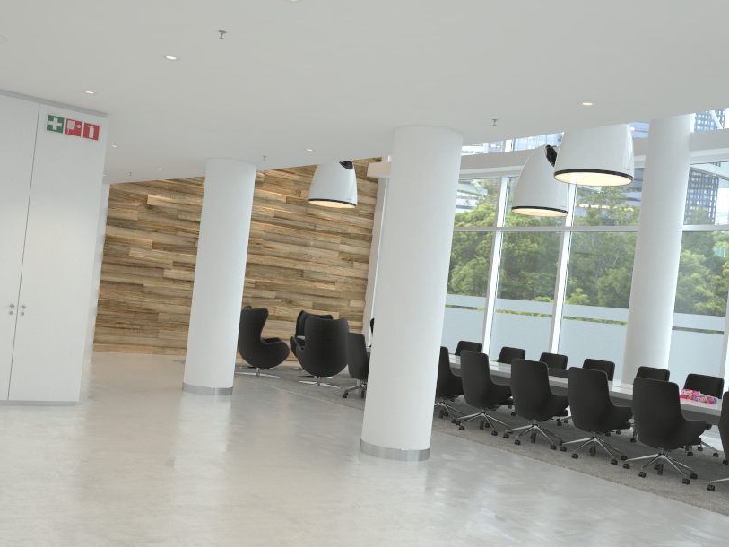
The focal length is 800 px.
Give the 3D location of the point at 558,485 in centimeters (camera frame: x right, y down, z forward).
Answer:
(170, 186, 695)

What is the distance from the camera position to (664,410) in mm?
7743

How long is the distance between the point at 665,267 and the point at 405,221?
21.5 ft

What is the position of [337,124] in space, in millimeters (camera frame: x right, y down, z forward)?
(-263, -1442, 7754)

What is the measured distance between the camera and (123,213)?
14728 mm

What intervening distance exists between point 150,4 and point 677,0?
3.04m

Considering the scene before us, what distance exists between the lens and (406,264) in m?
7.36

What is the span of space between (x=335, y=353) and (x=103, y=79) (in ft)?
21.6

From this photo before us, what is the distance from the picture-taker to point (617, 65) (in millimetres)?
5221

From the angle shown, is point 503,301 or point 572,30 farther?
point 503,301

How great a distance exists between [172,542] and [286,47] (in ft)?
10.9

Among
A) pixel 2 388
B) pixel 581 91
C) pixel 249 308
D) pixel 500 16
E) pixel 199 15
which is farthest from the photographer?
pixel 249 308

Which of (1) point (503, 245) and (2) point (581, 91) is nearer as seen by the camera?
(2) point (581, 91)

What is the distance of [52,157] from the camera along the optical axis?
802cm

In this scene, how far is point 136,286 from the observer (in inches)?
589

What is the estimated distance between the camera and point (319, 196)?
13.7 m

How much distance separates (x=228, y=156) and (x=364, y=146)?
7.70ft

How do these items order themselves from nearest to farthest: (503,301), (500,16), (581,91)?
(500,16)
(581,91)
(503,301)

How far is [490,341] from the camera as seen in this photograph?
15.8m

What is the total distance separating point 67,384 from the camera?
8162mm

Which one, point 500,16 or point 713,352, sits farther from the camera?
point 713,352

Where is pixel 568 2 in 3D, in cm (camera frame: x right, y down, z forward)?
(108, -143, 430)

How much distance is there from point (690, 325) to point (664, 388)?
554 cm
